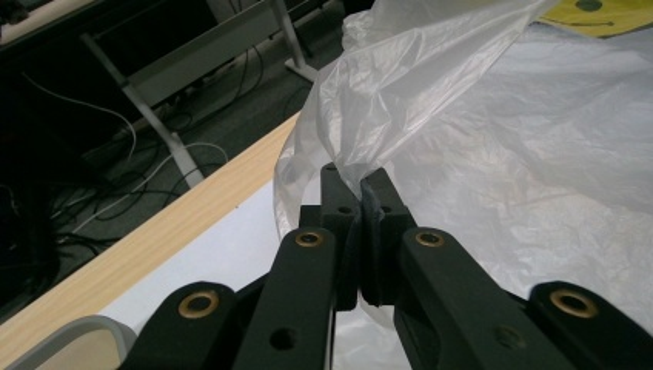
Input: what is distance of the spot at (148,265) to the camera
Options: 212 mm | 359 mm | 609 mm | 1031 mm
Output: 359 mm
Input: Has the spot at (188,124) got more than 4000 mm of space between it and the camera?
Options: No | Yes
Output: No
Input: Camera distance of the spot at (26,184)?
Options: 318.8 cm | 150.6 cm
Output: 150.6 cm
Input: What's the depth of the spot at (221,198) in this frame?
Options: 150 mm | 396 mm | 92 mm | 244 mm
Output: 396 mm
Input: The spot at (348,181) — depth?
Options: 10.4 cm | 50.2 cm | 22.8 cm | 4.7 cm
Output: 10.4 cm
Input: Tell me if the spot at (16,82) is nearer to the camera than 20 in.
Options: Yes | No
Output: No
